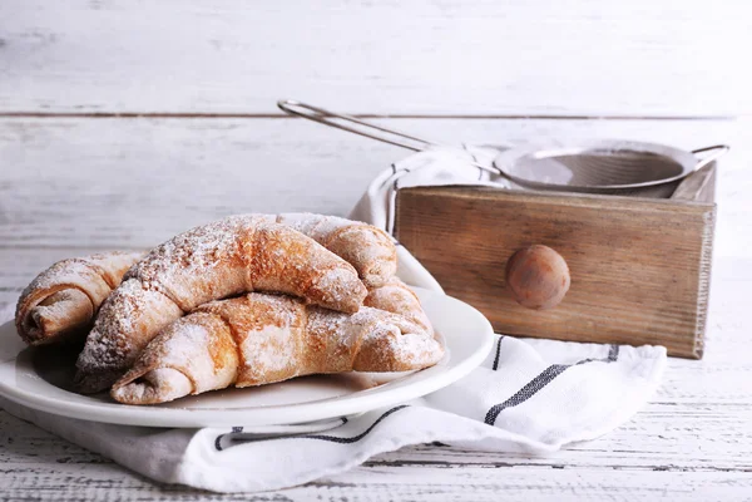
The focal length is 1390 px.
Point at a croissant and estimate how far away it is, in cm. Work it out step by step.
Pixel: (268, 348)
Opposite edges: (113, 385), (431, 338)
Size in the image = √((431 - 113)² + (385 - 338)²) = 321 px
Actual size ≈ 14.1 cm
Distance from the camera = focal length · actual size / size in the image = 1390 · 14.1 / 321 = 61.1 cm
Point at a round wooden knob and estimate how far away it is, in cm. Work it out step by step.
Pixel: (538, 276)
Opposite edges: (517, 251), (559, 301)
Size in the image = √((559 - 517)² + (301 - 251)²) = 65 px
Actual size ≈ 3.5 cm
Distance from the camera = focal length · actual size / size in the image = 1390 · 3.5 / 65 = 74.8 cm
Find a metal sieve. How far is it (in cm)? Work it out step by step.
Pixel: (555, 160)
Opposite edges: (277, 103), (725, 152)
Size in the image = √((725 - 277)² + (152 - 103)²) = 451 px
Actual size ≈ 26.8 cm
Distance from the camera = focal length · actual size / size in the image = 1390 · 26.8 / 451 = 82.6 cm
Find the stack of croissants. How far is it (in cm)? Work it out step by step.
Pixel: (233, 308)
Opposite edges: (19, 323), (414, 296)
Size in the image = √((414 - 19)² + (323 - 296)²) = 396 px
Actual size ≈ 17.8 cm
Distance from the camera = focal length · actual size / size in the image = 1390 · 17.8 / 396 = 62.5 cm
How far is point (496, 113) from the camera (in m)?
0.968
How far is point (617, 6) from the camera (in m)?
0.940
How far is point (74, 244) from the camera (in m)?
0.995
